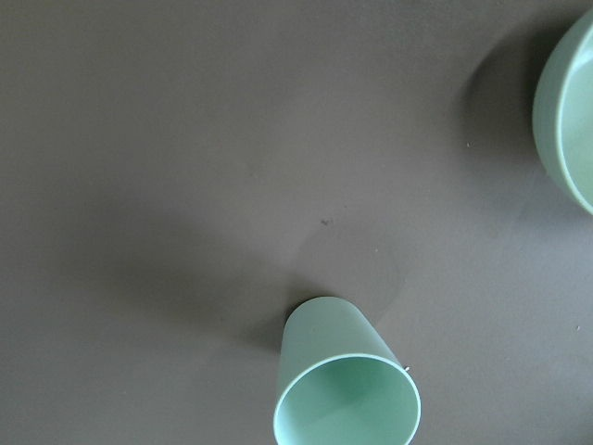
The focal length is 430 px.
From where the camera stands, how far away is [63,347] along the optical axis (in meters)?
0.28

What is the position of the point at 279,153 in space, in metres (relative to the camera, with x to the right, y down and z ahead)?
(-0.011, -0.041, 0.259)

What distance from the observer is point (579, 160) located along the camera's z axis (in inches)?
10.71

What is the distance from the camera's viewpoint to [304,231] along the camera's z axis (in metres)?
0.28

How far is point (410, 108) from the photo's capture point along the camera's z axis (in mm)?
258

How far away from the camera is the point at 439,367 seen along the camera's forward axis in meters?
0.32

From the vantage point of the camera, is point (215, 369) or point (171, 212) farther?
point (215, 369)

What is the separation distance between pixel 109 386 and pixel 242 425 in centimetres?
9.8

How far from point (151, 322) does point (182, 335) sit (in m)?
0.02

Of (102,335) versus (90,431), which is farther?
(90,431)

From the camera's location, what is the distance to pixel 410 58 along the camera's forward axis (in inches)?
9.83

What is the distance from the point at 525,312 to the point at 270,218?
0.648 ft

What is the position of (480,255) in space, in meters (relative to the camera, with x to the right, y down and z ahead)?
(0.124, 0.023, 0.291)

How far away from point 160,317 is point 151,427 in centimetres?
9.0

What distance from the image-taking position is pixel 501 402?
0.33 m

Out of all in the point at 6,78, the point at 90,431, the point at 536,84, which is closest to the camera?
the point at 6,78

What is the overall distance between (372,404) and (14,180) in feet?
0.82

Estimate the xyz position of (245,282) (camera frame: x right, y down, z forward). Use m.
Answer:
(-0.035, 0.040, 0.282)

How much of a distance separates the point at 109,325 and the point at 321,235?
152 millimetres

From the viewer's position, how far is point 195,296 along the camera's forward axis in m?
0.28

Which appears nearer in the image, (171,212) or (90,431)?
(171,212)

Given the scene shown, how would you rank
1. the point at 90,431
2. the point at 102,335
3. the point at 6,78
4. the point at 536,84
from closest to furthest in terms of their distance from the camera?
the point at 6,78 < the point at 536,84 < the point at 102,335 < the point at 90,431

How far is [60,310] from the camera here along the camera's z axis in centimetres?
27.6
